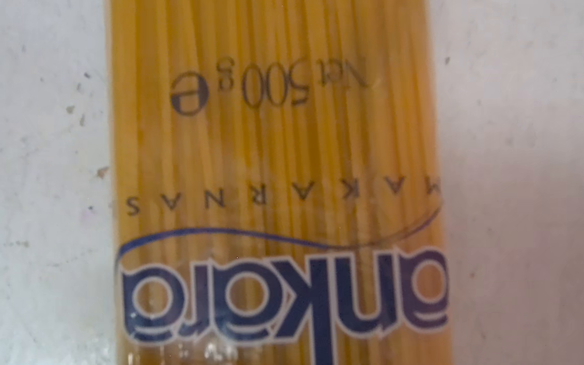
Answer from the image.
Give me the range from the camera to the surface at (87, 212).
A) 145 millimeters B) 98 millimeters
B
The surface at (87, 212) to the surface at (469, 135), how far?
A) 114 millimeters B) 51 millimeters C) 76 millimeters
A
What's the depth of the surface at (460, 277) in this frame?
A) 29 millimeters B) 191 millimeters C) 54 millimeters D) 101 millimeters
D
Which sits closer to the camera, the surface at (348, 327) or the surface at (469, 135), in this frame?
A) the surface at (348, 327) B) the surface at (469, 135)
A
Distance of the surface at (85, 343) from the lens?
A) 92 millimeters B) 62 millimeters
A
